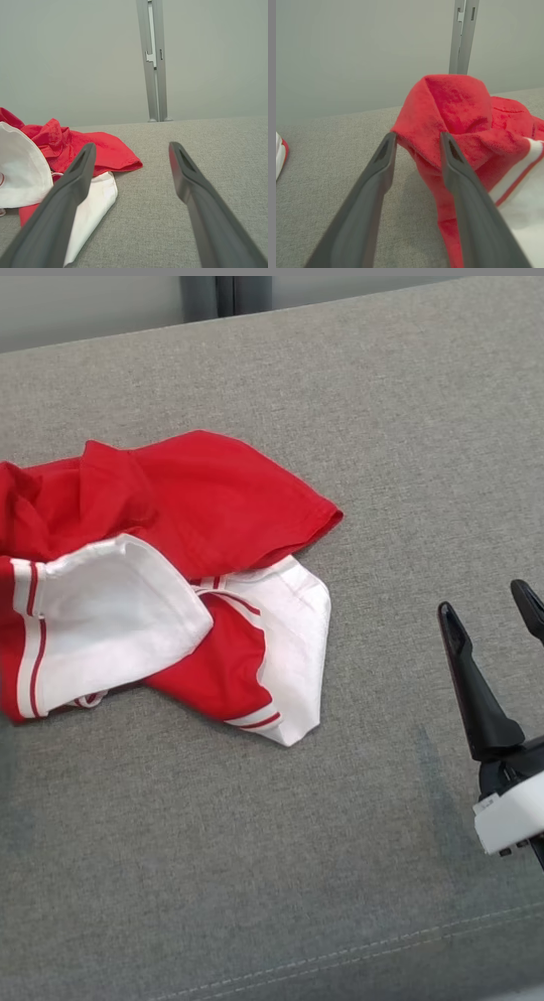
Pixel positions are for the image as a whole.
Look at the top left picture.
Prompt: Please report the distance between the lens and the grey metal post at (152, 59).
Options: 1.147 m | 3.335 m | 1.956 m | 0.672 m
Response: 0.672 m

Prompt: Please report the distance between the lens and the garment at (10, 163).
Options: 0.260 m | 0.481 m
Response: 0.260 m

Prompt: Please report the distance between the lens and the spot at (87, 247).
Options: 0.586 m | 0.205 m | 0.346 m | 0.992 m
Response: 0.205 m

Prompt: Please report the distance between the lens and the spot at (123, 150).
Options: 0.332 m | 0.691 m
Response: 0.332 m

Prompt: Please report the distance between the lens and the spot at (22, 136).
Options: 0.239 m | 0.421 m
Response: 0.239 m

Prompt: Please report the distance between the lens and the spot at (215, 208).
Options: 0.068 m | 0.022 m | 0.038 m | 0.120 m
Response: 0.068 m

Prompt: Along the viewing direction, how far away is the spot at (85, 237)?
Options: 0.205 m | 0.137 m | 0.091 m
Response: 0.205 m

